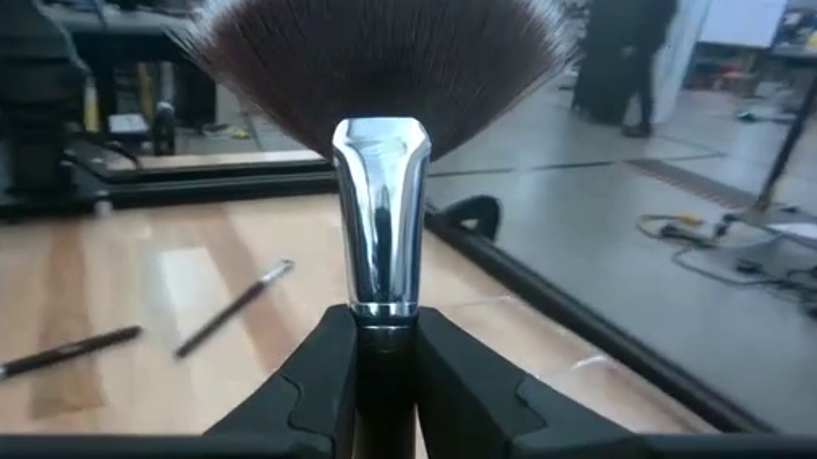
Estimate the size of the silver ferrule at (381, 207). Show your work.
Real span ≈ 3.8 cm
Edges: (381, 118), (381, 325)
Apparent span = 325 - 118 = 207 px
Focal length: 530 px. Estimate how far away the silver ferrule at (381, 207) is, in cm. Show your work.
Distance = focal length · real span / apparent span = 530 · 3.8 / 207 = 9.7 cm
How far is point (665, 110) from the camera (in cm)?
470.3
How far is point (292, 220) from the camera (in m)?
0.543
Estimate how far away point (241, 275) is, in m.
0.433
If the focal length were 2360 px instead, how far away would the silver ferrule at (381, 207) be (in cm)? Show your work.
Distance = focal length · real span / apparent span = 2360 · 3.8 / 207 = 43.3 cm
